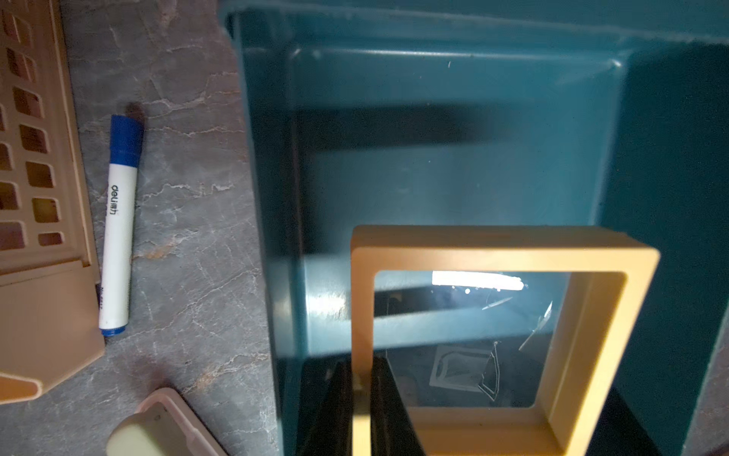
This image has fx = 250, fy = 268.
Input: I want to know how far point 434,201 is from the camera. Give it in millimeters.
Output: 141 millimeters
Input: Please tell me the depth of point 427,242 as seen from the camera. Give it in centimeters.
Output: 7.8 centimeters
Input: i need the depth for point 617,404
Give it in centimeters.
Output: 14.5 centimeters
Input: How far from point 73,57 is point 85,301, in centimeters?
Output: 16.4 centimeters
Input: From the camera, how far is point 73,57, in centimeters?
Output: 18.3 centimeters
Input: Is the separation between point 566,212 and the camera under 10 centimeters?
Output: no
